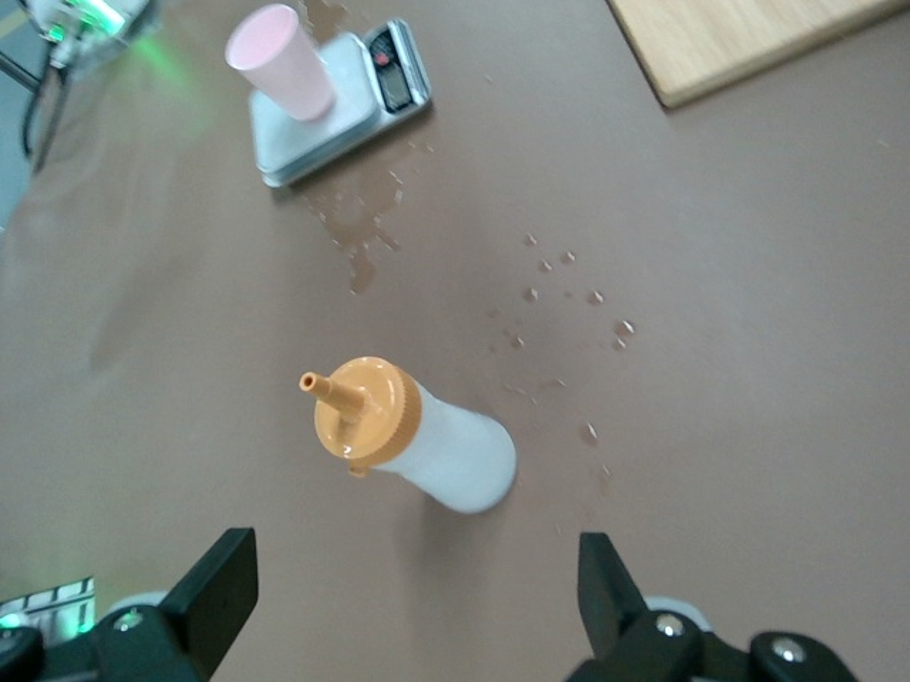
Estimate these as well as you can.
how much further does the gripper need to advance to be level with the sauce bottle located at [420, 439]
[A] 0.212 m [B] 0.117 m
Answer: B
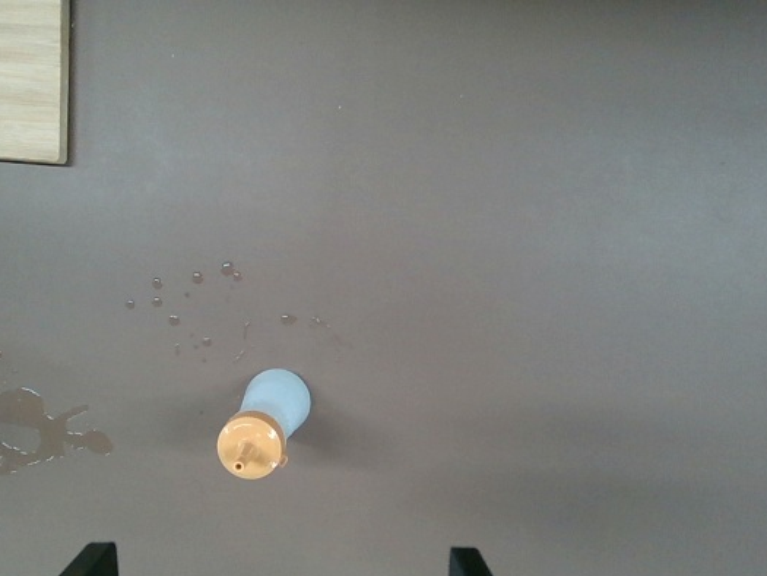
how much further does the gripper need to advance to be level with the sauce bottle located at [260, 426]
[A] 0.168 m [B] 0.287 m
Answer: B
